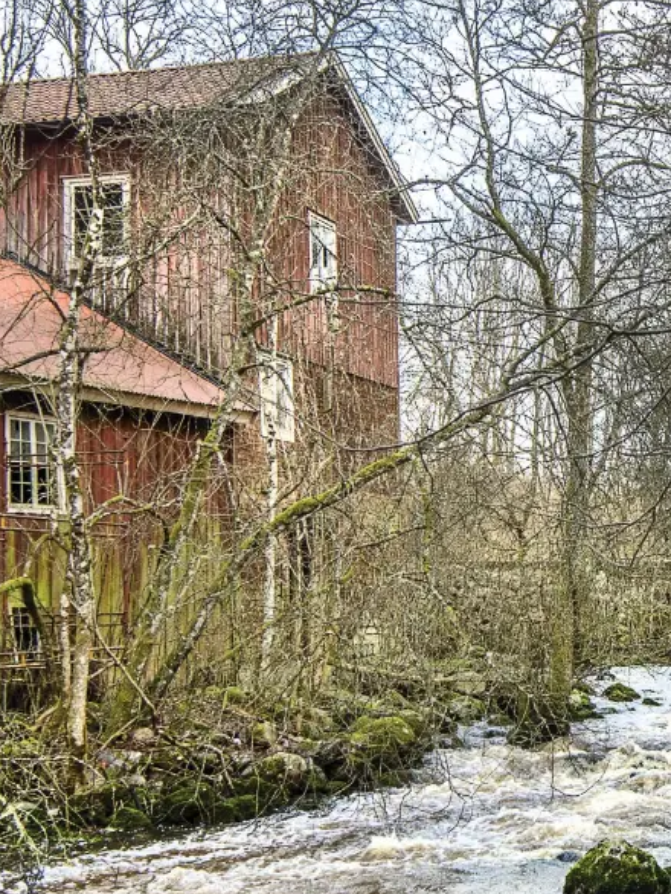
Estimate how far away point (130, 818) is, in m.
11.000
